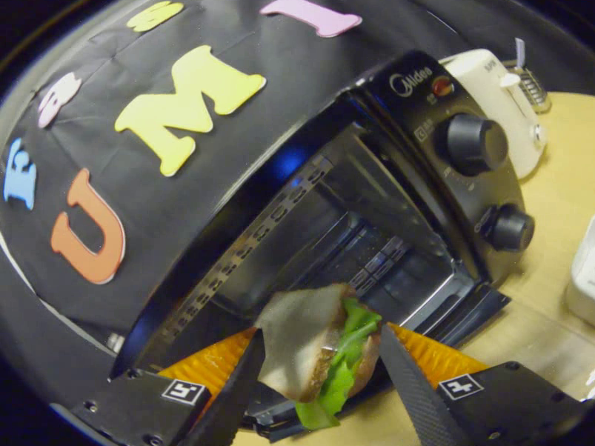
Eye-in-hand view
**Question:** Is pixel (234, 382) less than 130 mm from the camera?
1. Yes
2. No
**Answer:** 1

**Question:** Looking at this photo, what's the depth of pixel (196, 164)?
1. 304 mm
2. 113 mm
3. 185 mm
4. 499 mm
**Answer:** 4

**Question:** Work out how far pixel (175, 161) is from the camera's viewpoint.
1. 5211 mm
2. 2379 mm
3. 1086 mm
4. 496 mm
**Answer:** 4

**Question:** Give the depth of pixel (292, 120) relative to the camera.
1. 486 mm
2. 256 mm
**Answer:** 1

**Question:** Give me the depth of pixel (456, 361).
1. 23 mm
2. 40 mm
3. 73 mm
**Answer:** 3

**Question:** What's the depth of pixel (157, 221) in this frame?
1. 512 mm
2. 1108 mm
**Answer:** 1

